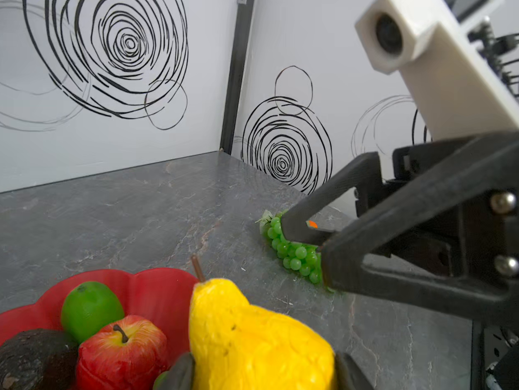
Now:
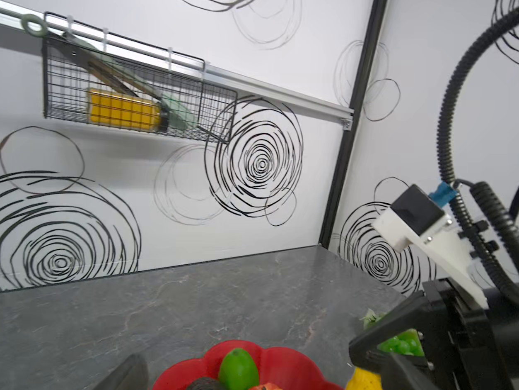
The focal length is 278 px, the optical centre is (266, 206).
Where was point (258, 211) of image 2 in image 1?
[136, 111]
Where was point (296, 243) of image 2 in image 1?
[193, 150]
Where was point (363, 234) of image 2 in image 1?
[265, 134]
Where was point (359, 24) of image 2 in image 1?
out of view
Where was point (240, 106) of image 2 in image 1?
out of view
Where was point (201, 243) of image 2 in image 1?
[56, 156]
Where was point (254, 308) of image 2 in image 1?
[134, 226]
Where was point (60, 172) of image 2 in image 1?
out of view
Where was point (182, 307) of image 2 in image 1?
[25, 240]
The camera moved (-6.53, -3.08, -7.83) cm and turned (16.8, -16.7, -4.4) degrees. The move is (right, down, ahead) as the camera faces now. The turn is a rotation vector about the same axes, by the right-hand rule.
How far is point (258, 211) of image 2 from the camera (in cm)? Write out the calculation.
Match in image 1: (136, 111)
Lens distortion: small, but non-square pixels can throw off triangulation
Depth ≈ 81.7 cm
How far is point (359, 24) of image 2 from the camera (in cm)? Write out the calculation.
Match in image 1: out of view, so can't triangulate
Depth ≈ 83.2 cm
